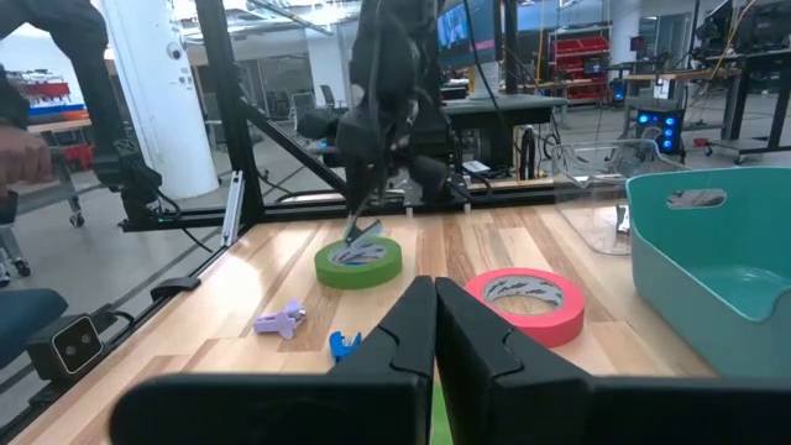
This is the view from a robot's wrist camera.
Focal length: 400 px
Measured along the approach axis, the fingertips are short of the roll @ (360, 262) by 377 millimetres.
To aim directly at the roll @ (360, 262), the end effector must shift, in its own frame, down.
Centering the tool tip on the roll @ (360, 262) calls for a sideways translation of 59 millimetres left.
